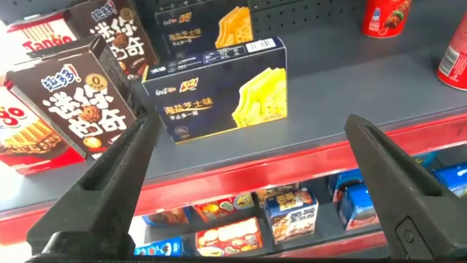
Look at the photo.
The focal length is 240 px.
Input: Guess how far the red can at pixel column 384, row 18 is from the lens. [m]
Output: The camera is 0.391 metres from the red can at pixel column 384, row 18.
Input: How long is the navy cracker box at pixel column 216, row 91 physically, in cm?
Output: Maybe 16.2 centimetres.
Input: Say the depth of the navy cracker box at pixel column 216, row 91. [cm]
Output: Its depth is about 28.3 centimetres.
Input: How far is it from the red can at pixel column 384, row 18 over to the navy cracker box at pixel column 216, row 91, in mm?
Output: My estimate is 324 millimetres.
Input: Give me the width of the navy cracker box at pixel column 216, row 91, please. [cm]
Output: It measures about 10.6 centimetres.
